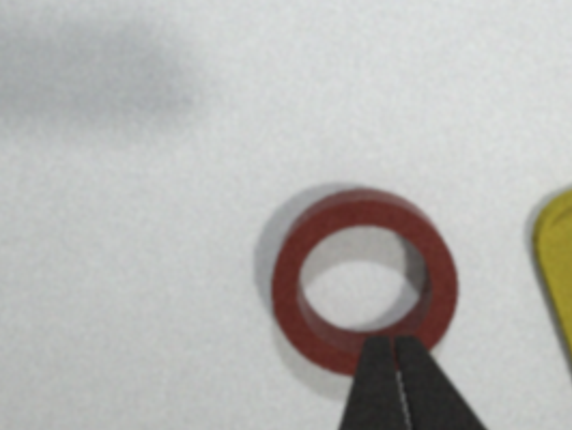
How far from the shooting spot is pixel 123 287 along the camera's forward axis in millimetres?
338

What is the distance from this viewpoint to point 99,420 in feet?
1.214

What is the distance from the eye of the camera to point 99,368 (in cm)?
35.8

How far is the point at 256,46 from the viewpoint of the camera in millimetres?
281

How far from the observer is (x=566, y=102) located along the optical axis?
0.272 meters

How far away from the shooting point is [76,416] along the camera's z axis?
0.371 m

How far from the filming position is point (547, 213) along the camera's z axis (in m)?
0.286
